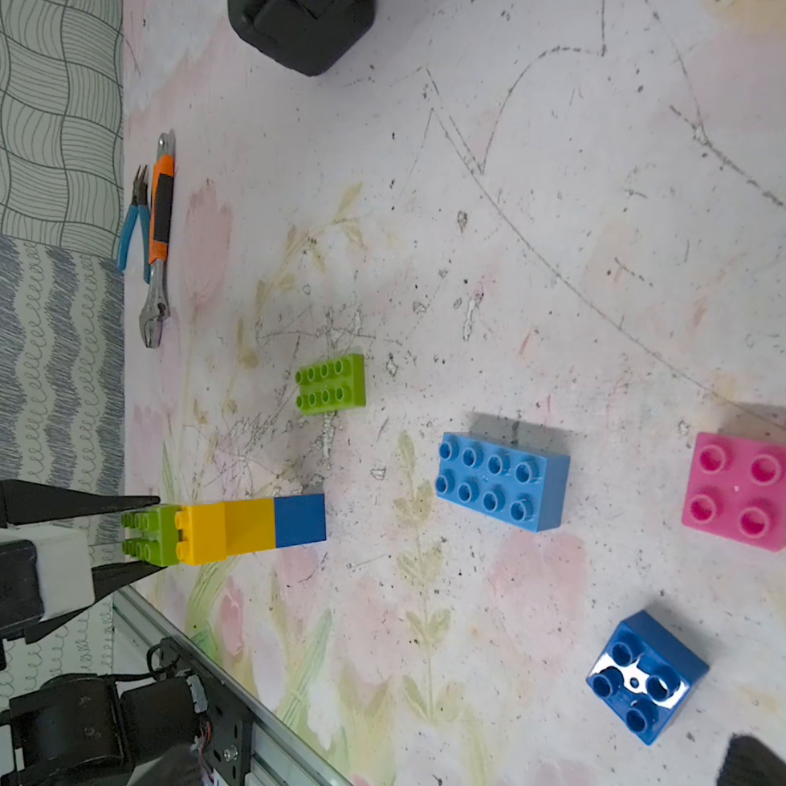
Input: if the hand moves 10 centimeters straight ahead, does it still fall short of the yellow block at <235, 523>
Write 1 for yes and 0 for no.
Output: 1
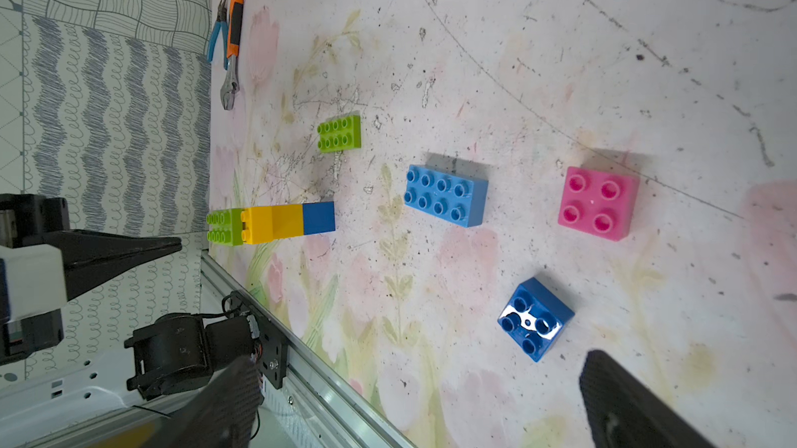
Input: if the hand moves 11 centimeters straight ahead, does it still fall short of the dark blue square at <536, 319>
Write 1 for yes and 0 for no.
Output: 0
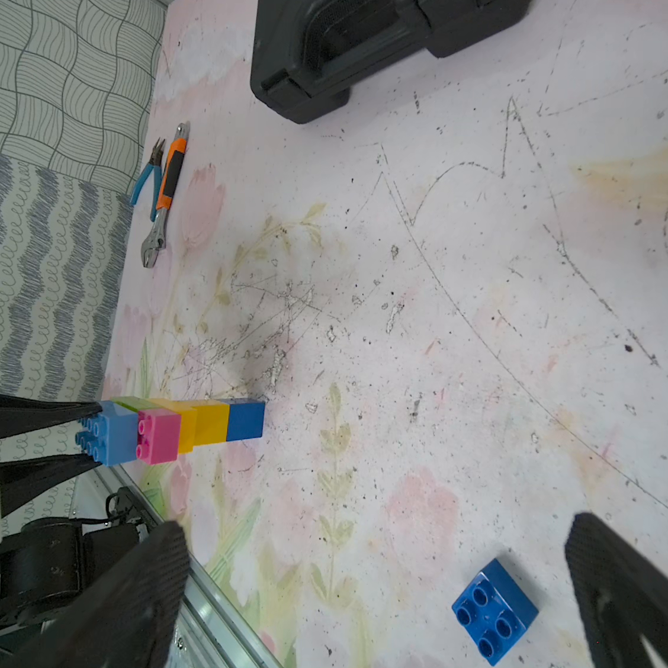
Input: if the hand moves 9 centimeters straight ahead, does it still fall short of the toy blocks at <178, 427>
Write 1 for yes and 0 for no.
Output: 1
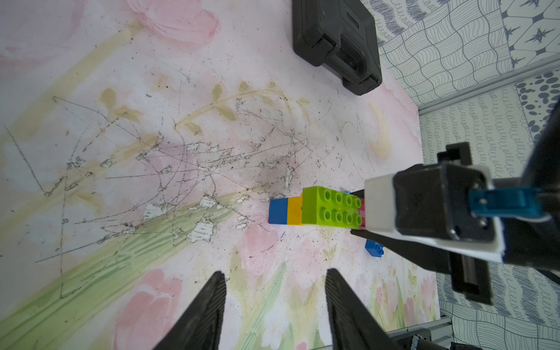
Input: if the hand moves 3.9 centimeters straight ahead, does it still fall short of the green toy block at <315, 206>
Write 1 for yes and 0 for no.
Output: 1
